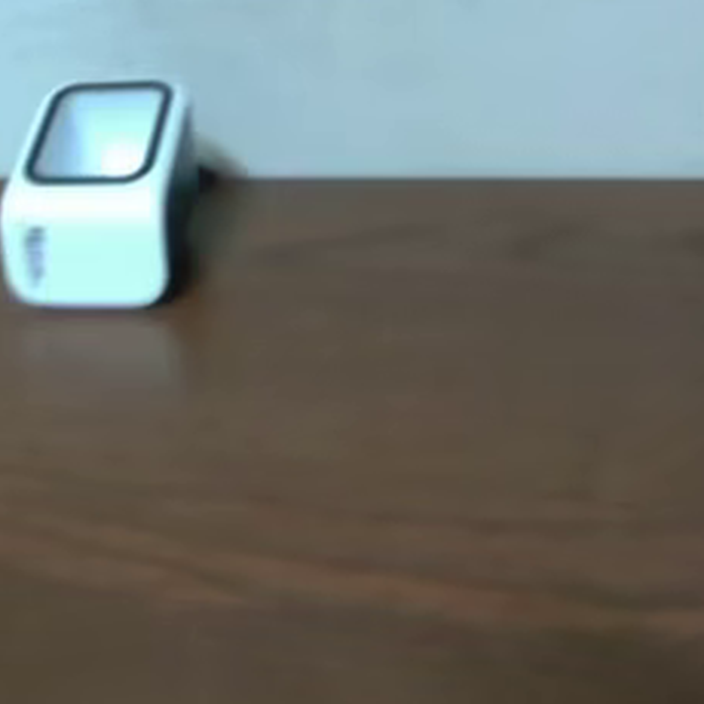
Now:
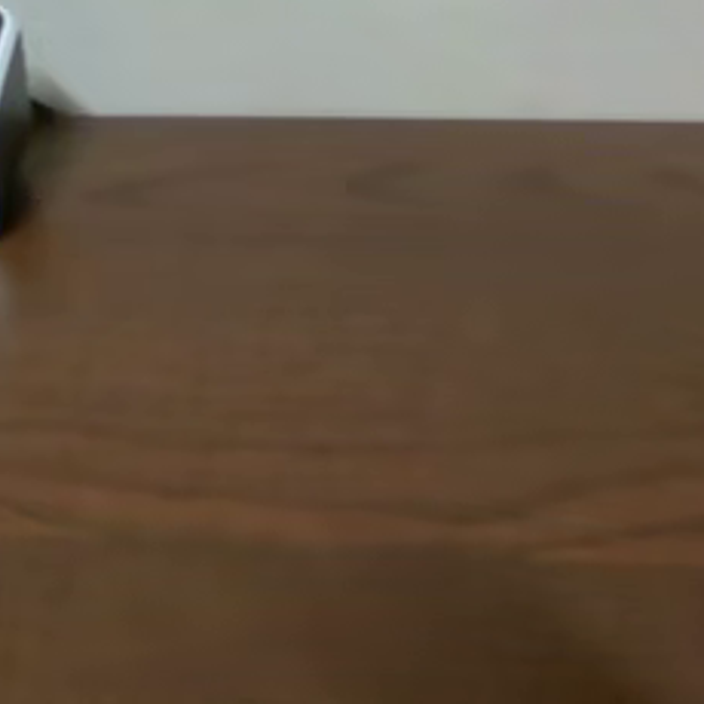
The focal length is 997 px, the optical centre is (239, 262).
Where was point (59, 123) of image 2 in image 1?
[224, 186]
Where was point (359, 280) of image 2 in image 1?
[524, 349]
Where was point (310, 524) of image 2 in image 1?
[480, 605]
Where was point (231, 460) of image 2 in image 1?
[399, 534]
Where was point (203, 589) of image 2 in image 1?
[375, 666]
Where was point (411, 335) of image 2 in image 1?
[579, 408]
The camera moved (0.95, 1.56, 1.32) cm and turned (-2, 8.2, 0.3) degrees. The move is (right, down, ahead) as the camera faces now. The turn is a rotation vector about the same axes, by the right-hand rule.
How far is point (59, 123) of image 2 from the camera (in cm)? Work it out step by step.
In image 1: (224, 186)
Lens distortion: small
Corrected for the turn = (224, 186) rotated by (2, -8.2, -0.3) degrees = (79, 150)
Shift in y = 150 - 123 = 27 px
Pixels from centre = 150 - 262 = -112 px
Depth = (focal length · move down - pixels from centre · move ahead) / shift = (997 · 1.56 - (-112) · 1.32) / 27 = (1555.32 - (-147.84)) / 27 = 1703.16 / 27 = 63.1 cm
